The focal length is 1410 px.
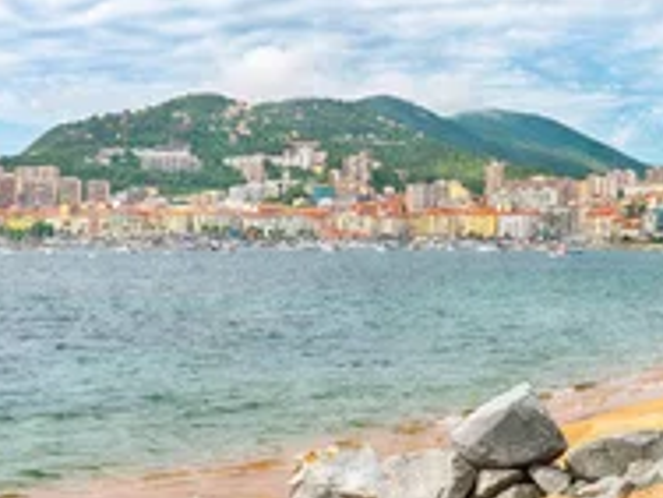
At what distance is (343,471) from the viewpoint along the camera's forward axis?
19.5m

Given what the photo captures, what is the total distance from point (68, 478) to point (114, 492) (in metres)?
1.85

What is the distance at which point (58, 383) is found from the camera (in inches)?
1700

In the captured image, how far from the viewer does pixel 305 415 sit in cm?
3624

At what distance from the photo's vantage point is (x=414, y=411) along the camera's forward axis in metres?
37.4

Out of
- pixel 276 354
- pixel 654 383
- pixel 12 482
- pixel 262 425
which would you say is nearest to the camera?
pixel 12 482

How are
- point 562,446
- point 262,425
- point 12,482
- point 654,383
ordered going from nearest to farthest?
point 562,446 → point 12,482 → point 262,425 → point 654,383

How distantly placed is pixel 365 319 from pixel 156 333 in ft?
47.2

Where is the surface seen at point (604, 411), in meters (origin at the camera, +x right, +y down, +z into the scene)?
(6.71, 4.05, 36.12)

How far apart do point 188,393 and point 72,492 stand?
1520cm

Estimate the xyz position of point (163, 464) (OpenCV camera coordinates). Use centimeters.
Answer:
(-340, 437, 2842)

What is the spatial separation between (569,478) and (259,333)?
155 feet

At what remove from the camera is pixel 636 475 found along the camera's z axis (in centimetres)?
1749

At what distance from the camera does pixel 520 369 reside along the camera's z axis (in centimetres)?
4828

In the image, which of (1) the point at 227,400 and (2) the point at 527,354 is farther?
(2) the point at 527,354

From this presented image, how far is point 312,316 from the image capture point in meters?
78.7

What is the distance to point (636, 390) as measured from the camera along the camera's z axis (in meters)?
41.6

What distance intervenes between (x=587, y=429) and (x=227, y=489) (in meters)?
8.09

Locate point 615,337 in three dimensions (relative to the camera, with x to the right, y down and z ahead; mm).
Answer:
(12160, 3854, 63163)

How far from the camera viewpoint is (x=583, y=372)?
4767cm

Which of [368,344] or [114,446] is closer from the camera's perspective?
[114,446]

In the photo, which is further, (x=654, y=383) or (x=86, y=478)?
(x=654, y=383)

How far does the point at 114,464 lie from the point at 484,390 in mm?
16108
